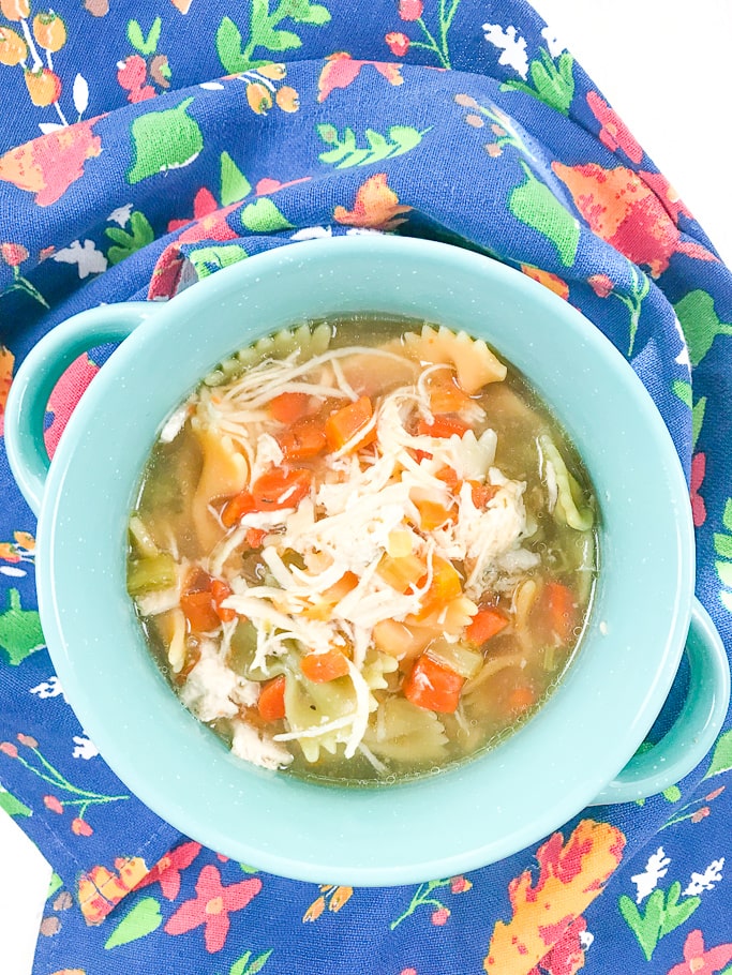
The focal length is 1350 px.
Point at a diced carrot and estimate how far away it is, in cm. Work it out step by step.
Position in the image: (433, 686)
Endpoints: (411, 673), (459, 702)
Size in the image = sqrt((459 - 411)^2 + (702 - 673)^2) = 56 px
Actual size: about 1.3 cm
Depth = focal length * actual size / size in the image = 1350 * 1.3 / 56 = 31.3 cm
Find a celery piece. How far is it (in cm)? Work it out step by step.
Position in the image: (456, 657)
Endpoints: (430, 646), (480, 668)
Size in the image = sqrt((480 - 430)^2 + (668 - 646)^2) = 55 px
Actual size: about 1.2 cm
Depth = focal length * actual size / size in the image = 1350 * 1.2 / 55 = 29.5 cm
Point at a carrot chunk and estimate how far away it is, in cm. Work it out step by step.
Position in the image: (439, 587)
Endpoints: (426, 618), (451, 563)
Size in the image = sqrt((451 - 426)^2 + (618 - 563)^2) = 60 px
Actual size: about 1.4 cm
Depth = focal length * actual size / size in the image = 1350 * 1.4 / 60 = 31.5 cm
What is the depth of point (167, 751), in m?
0.291
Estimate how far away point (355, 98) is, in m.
0.311
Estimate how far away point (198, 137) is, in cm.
31.2
